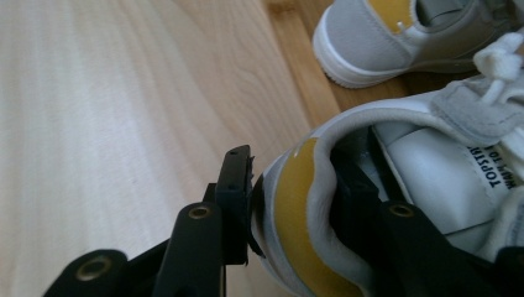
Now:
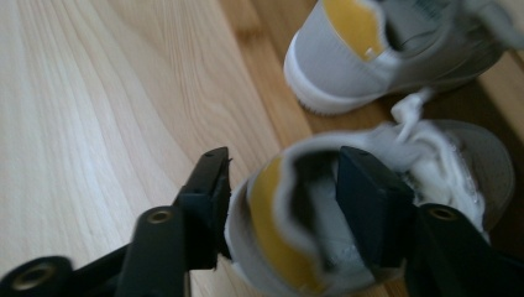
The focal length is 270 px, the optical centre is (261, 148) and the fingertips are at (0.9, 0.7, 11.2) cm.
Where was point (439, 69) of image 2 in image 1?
[461, 47]
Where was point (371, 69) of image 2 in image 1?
[399, 43]
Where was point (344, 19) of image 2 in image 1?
out of view
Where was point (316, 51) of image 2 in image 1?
[348, 24]
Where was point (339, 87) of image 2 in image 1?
[366, 59]
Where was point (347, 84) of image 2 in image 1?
[375, 57]
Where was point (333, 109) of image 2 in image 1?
[357, 82]
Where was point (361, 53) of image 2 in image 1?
[391, 26]
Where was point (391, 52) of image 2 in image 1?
[419, 26]
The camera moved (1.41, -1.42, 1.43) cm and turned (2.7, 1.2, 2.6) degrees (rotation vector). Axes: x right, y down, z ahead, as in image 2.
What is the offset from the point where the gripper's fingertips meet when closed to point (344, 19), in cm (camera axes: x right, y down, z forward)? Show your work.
In image 1: out of view, so can't triangulate
Depth by eye: about 12.7 cm
Right of the camera = (x - centre x) * depth / focal length = (344 - 261) * 12.7 / 270 = 3.9 cm
Down from the camera = (y - centre y) * depth / focal length = (19 - 148) * 12.7 / 270 = -6.1 cm
Offset = (right, down, depth) - fingertips = (3.9, -6.1, 12.7) - (0.9, 0.7, 11.2) = (3.0, -6.8, 1.5) cm
Between the fingers? no
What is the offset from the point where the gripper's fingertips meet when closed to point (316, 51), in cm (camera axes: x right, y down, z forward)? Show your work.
In image 1: (348, 24)
Lens distortion: small
Without the rotation = (348, 24) rotated by (-2.7, -1.2, -2.6) degrees = (335, 36)
Shift in x = 335 - 316 = 19 px
Pixels from centre = 335 - 261 = 74 px
Depth = (focal length * move right - pixels from centre * move ahead) / shift = (270 * 1.41 - 74 * 1.43) / 19 = (380.7 - 105.82) / 19 = 274.88 / 19 = 14.5 cm
Right of the camera = (x - centre x) * depth / focal length = (316 - 261) * 14.5 / 270 = 3.0 cm
Down from the camera = (y - centre y) * depth / focal length = (51 - 148) * 14.5 / 270 = -5.2 cm
Offset = (right, down, depth) - fingertips = (3.0, -5.2, 14.5) - (0.9, 0.7, 11.2) = (2.1, -5.9, 3.3) cm
Between the fingers? no
